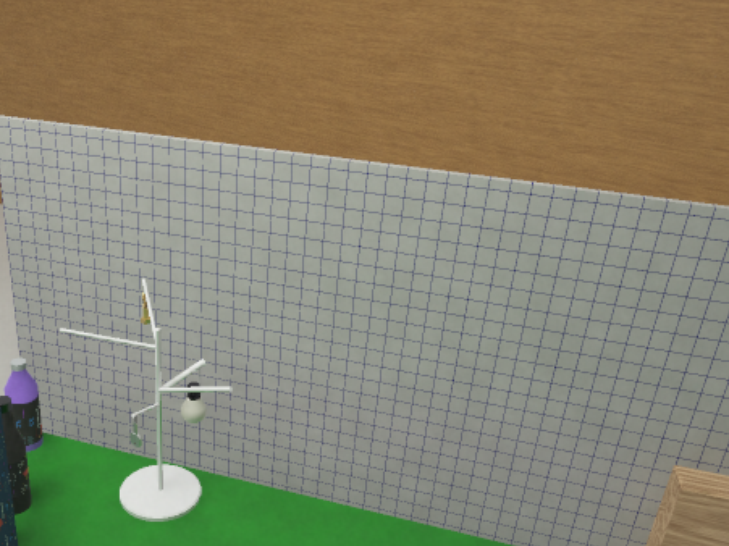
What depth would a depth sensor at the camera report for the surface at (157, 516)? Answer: About 129 cm
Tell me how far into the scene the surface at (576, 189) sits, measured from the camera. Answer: About 142 cm
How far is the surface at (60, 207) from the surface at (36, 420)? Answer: About 50 cm
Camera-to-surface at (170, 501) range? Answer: About 133 cm
